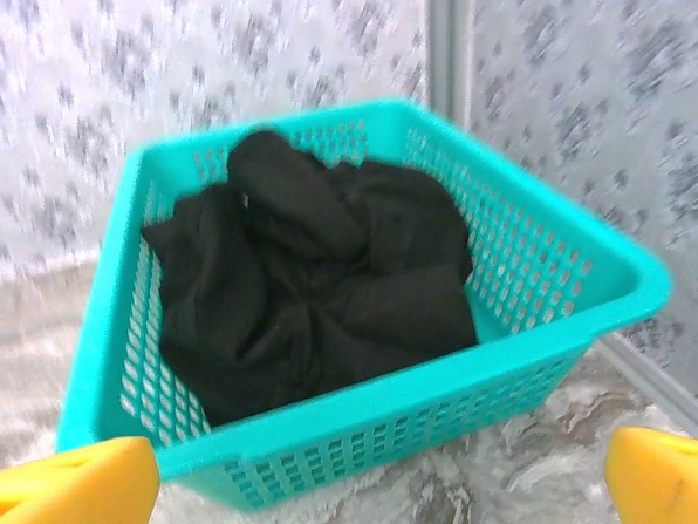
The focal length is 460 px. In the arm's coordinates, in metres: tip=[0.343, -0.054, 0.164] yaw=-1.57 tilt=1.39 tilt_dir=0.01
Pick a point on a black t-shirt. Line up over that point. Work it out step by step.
Black t-shirt: pixel (306, 277)
Going straight down, the gripper lands: below the image
Error right in the image: about -0.054 m
Error up in the image: about 0.198 m
Image right, in the arm's axes = (cos(yaw), sin(yaw)) = (cos(-1.57), sin(-1.57)) = (0.001, -1.000)
Image up, in the arm's axes = (-sin(yaw), cos(yaw)) = (1.000, 0.001)
Move = error right * image right + error up * image up = -0.054 * (0.001, -1.000) + 0.198 * (1.000, 0.001) = (0.198, 0.054) m
Target = tip + move = (0.343, -0.054) + (0.198, 0.054) = (0.541, 0.000) m
Distance to move = sqrt(0.198^2 + 0.054^2) = 0.205 m
Lined up already (within 0.02 m)? 0.205 >= 0.02, so no
